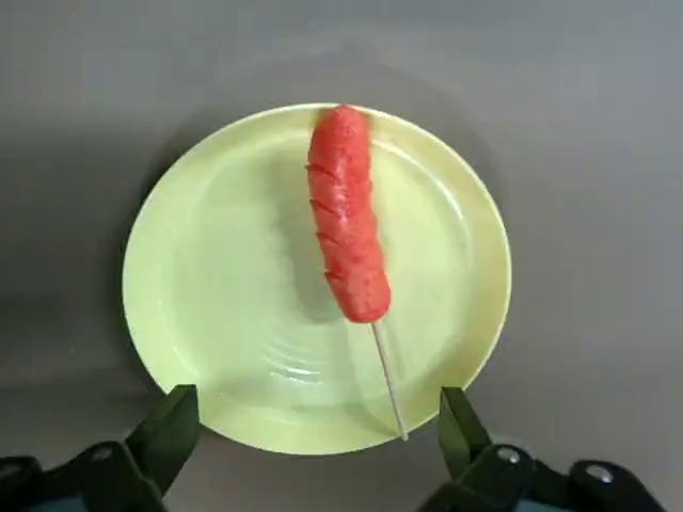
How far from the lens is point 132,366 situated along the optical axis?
0.222 metres

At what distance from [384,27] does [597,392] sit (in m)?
0.247

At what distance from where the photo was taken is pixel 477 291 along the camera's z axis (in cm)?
21.5

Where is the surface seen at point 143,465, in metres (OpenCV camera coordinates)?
(-0.051, 0.052, 0.105)

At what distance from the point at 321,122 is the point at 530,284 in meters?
0.145

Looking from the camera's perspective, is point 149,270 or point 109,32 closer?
point 109,32

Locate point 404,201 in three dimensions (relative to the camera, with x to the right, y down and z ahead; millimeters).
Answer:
(30, -30, 201)

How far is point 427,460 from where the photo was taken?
266mm

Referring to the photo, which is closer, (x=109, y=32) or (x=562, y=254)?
(x=109, y=32)

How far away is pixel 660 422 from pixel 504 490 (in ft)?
0.883

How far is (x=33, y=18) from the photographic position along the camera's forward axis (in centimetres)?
16.2

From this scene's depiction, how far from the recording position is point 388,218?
0.203 m

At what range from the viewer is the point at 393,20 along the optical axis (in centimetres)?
17.5

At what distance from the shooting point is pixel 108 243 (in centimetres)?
19.7

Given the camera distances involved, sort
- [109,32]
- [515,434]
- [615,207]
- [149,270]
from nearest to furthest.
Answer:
[109,32], [149,270], [615,207], [515,434]

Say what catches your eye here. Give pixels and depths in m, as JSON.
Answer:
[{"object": "yellow plate", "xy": [240, 353], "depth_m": 0.219}, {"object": "sausage", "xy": [351, 219], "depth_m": 0.174}]

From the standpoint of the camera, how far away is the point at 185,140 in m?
0.184

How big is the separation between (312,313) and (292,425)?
66 millimetres
